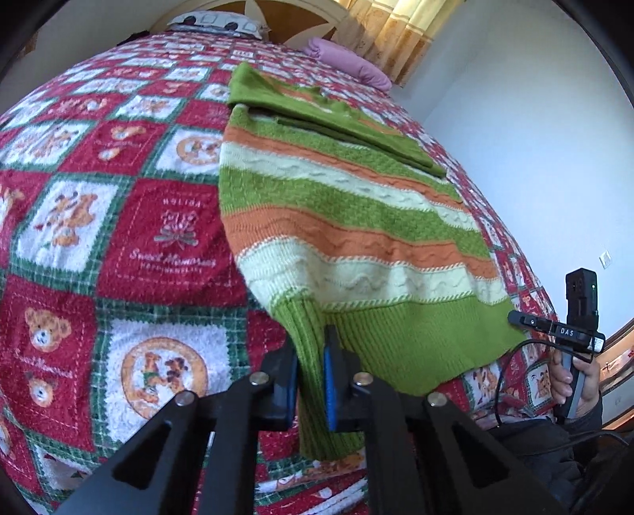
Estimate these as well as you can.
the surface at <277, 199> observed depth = 6.7 in.
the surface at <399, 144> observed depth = 15.2 in.
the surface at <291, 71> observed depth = 21.8 in.
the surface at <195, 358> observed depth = 4.6 in.
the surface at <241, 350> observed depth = 5.1 in.
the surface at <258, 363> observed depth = 5.1 in.
